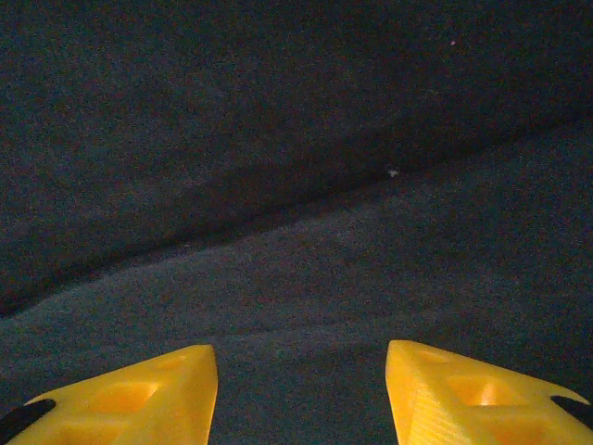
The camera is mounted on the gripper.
The camera's distance to pixel (x=344, y=387) is greater than its distance to pixel (x=180, y=386) by 3.0 inches.
Of pixel (x=159, y=390) and pixel (x=58, y=204), nearest the camera position is pixel (x=159, y=390).
The estimated depth of pixel (x=164, y=31) from the camera is 4.0 inches.
From where the picture was taken, pixel (x=171, y=37) is about 4.0 inches away.
Pixel (x=422, y=375) is at a depth of 2.8 inches.
distance from pixel (x=159, y=390) to pixel (x=58, y=204) is roughly 3.9 inches
The vector from pixel (x=164, y=31) to pixel (x=171, y=37) has a length of 0.1 inches.
